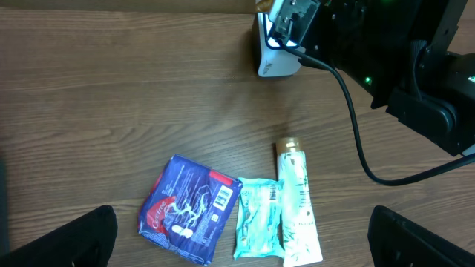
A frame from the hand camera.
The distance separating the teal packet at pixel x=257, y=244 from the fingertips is 12.4 inches.
